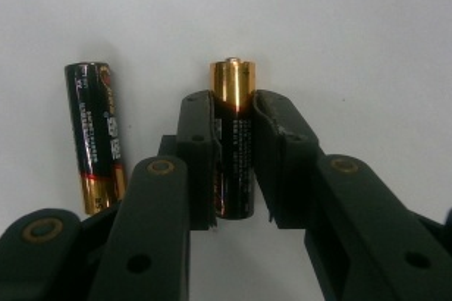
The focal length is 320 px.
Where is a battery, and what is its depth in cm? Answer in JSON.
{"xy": [87, 75], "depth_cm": 10.1}
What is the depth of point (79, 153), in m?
0.105
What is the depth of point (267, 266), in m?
0.117
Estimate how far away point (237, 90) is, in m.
0.092
